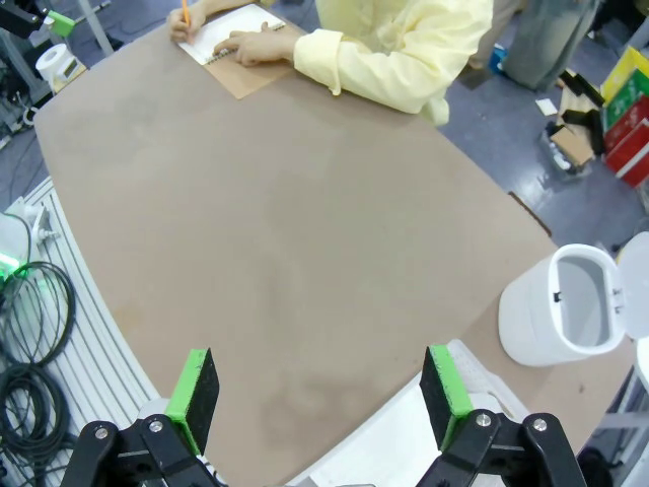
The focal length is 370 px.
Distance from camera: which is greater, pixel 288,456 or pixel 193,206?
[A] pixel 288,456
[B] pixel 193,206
[B]
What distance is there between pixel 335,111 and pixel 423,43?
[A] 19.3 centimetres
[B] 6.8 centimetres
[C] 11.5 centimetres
[A]
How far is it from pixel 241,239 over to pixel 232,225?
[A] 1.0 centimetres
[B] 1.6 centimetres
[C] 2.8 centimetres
[C]
